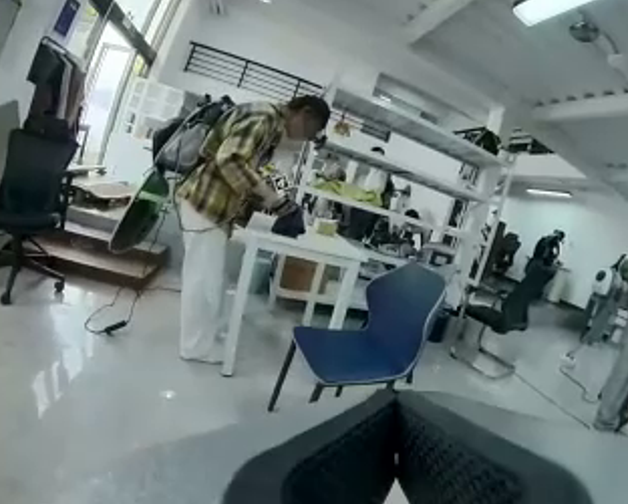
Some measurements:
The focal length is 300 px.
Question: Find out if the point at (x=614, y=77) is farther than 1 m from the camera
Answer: yes

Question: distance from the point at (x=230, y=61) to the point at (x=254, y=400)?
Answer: 8.38 m

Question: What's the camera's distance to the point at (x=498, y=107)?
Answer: 3.09 m

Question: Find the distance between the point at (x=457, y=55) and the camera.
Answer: 2.71 m

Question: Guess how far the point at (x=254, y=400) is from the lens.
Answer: 1.44 m

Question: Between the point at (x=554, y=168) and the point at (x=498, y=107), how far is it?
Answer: 2.28 m

